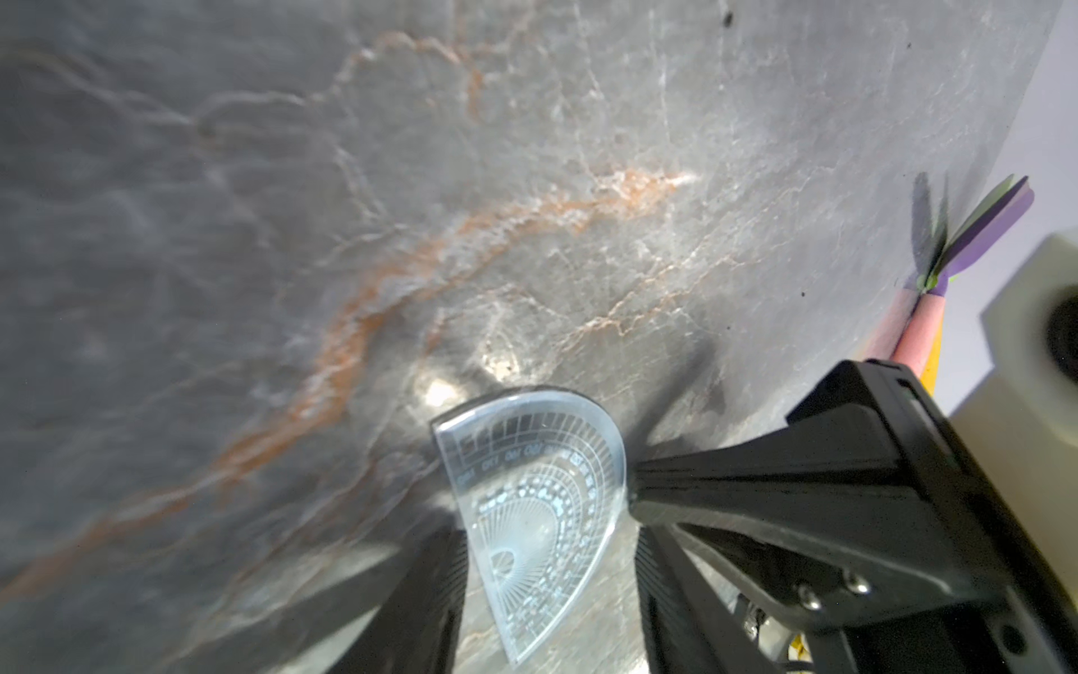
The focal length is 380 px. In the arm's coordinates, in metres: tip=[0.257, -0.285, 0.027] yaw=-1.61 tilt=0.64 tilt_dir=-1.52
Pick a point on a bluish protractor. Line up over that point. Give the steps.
Bluish protractor: at (529, 512)
Spot straight below the gripper: (512, 507)
Error right in the image ~ 0.006 m
Error up in the image ~ -0.006 m
Image right, in the arm's axes = (cos(yaw), sin(yaw)) = (cos(-1.61), sin(-1.61)) = (-0.039, -0.999)
Image up, in the arm's axes = (-sin(yaw), cos(yaw)) = (0.999, -0.039)
Move = error right * image right + error up * image up = 0.006 * (-0.039, -0.999) + (-0.006) * (0.999, -0.039) = (-0.006, -0.006) m
New position = tip + move = (0.257, -0.285) + (-0.006, -0.006) = (0.251, -0.291) m
Distance to move = sqrt((-0.006)**2 + (-0.006)**2) = 0.008 m
Lined up already (within 0.02 m)? 0.008 < 0.02, so yes
